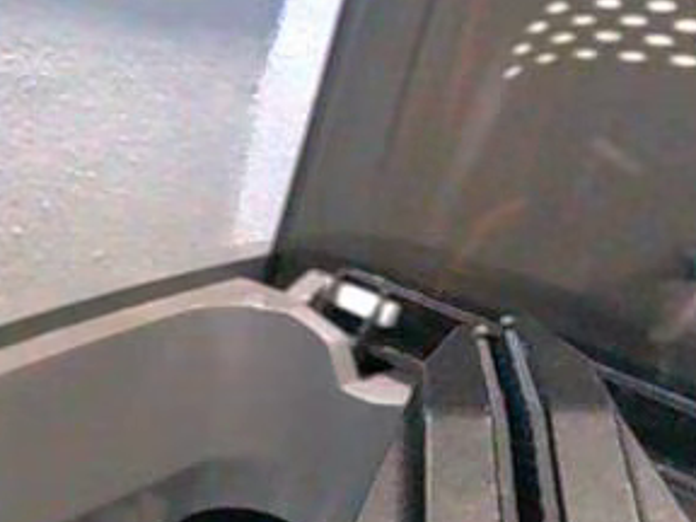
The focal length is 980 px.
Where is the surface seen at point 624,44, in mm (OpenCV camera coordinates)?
(105, -82, 361)

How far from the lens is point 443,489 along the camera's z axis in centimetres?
7.9

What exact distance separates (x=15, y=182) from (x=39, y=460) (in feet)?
0.668

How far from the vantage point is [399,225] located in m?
0.412

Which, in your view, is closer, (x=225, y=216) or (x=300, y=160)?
(x=300, y=160)

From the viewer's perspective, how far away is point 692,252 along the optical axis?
0.356 metres

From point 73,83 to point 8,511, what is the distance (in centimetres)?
25.1

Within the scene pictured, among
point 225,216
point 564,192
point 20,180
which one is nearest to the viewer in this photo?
point 564,192

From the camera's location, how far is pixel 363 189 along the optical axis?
0.419 meters

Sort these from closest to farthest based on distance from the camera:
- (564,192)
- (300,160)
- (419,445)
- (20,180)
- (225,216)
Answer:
1. (419,445)
2. (564,192)
3. (300,160)
4. (20,180)
5. (225,216)

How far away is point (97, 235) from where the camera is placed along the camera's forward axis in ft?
1.803

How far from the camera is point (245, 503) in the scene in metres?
0.403

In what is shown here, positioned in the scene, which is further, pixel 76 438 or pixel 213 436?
pixel 213 436

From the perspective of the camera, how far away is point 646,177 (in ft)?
1.189

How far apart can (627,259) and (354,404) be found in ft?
0.391

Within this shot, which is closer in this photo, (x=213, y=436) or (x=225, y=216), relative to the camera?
(x=213, y=436)

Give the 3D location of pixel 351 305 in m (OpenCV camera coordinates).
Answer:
(0.002, 0.018, 0.404)

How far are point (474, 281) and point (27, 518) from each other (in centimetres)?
18.9

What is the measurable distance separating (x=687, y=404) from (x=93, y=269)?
341mm

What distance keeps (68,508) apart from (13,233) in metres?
0.199

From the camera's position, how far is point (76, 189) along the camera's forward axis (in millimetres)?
525

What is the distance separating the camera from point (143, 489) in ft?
1.215

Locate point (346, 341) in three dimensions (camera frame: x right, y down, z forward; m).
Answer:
(0.000, 0.032, 0.394)
